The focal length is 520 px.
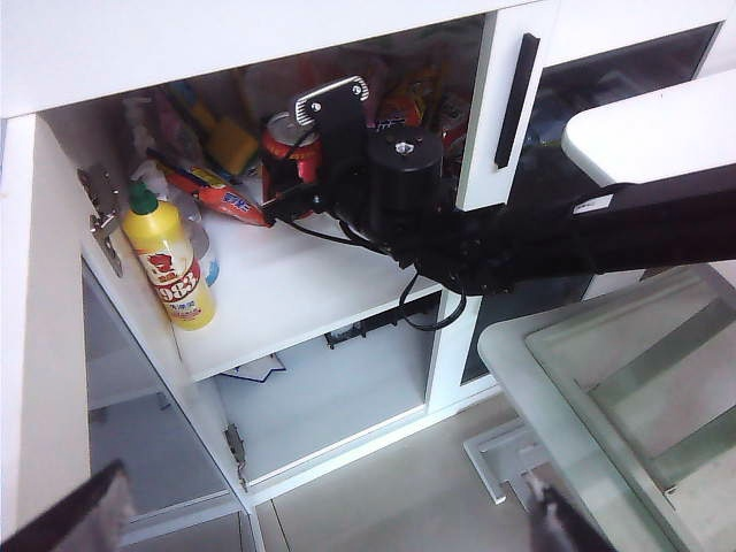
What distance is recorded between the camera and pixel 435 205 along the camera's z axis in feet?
1.412

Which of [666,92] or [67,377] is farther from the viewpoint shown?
[666,92]

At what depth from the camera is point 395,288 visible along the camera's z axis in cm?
77.6

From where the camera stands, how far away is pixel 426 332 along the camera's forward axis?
4.014ft

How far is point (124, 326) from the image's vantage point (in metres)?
0.462

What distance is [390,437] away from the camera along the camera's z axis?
113.0cm

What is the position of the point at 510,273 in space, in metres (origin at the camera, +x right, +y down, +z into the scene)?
(0.100, -0.003, 0.395)

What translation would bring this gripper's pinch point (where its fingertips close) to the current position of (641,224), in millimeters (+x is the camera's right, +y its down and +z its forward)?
(167, -70, 219)

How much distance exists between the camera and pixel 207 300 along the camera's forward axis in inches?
28.21

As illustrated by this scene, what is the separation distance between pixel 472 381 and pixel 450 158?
1.585 feet

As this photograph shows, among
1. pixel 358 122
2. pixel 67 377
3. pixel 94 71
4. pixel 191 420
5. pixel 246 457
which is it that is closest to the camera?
pixel 67 377

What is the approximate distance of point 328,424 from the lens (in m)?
1.079

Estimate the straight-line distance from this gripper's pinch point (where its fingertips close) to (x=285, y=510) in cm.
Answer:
106.6

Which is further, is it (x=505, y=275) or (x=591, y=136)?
(x=591, y=136)

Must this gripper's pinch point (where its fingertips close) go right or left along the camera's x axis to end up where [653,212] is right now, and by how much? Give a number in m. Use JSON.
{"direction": "right", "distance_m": 0.172}

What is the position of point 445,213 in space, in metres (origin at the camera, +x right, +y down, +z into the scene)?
(0.057, -0.054, 0.437)

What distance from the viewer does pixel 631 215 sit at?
0.317 meters

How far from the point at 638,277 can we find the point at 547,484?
1.514ft

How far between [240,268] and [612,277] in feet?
2.230

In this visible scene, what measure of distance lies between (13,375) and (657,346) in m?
0.754

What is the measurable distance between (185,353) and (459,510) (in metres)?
0.659

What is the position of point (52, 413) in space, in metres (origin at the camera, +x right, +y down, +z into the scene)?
(-0.152, 0.063, 0.245)

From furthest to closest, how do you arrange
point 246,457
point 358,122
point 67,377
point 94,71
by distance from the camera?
point 246,457 → point 358,122 → point 94,71 → point 67,377

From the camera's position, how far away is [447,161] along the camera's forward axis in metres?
0.830

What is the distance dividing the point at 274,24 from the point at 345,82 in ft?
0.270

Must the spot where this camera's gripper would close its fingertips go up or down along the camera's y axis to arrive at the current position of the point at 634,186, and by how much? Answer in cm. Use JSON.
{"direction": "up", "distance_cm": 9.6}

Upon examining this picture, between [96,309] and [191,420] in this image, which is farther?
[191,420]
